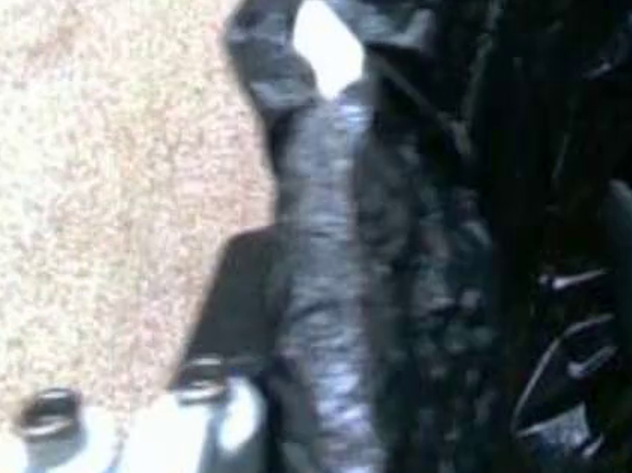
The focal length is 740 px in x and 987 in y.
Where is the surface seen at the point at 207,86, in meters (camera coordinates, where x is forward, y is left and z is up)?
(0.400, 0.056, 0.059)

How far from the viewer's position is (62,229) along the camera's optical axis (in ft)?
1.259

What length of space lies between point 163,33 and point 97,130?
5.3 cm

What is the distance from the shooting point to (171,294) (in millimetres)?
368

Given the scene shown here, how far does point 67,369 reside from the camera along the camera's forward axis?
36.3 cm

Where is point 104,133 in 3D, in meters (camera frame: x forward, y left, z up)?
(0.398, 0.107, 0.040)

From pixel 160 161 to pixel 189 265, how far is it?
1.83 inches

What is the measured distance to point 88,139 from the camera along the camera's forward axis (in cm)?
39.8

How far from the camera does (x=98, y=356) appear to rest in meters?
0.363

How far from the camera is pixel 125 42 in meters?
0.413

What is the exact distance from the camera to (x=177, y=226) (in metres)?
0.378

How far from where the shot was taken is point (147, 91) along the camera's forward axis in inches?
15.86

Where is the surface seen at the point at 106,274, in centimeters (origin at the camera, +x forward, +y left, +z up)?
(37.4, 10.0, -1.4)

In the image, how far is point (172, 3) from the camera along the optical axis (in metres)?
0.418

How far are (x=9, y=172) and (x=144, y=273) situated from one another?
84 mm
